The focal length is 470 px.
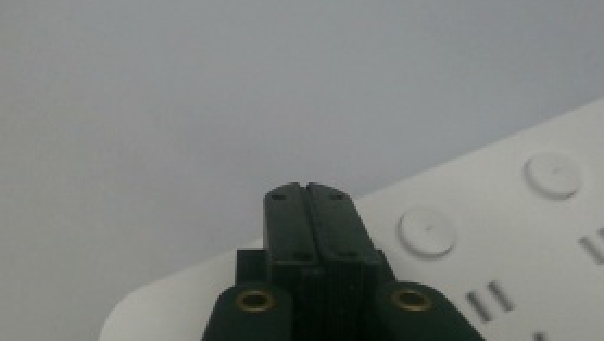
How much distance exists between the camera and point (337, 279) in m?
0.077

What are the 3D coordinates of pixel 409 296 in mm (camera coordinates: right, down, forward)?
(16, 19, 74)

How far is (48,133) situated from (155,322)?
110mm

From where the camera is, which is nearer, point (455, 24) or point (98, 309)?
point (98, 309)

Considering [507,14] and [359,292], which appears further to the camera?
[507,14]

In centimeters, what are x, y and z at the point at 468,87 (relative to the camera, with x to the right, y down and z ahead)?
(6.6, -3.3, 19.9)

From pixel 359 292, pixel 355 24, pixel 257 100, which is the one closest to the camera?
pixel 359 292

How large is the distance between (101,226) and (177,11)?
0.110 metres

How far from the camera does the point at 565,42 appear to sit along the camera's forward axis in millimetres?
218

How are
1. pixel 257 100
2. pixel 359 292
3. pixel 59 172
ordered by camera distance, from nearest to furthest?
pixel 359 292 → pixel 59 172 → pixel 257 100

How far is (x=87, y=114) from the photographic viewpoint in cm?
17.7

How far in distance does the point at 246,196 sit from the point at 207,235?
0.064ft

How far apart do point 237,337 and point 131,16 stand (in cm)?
18.7

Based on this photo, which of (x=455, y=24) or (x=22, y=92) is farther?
(x=455, y=24)

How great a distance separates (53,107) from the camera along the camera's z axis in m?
0.178

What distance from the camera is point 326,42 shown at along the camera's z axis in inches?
8.22

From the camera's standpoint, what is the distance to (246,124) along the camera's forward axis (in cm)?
18.1

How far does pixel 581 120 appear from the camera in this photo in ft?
0.518

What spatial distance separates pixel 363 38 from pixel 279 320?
0.168 metres

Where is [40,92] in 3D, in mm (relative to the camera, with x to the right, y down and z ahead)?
(-106, -32, 182)

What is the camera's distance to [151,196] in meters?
0.160

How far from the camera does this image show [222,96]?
187 millimetres

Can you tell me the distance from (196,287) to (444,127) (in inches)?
4.78
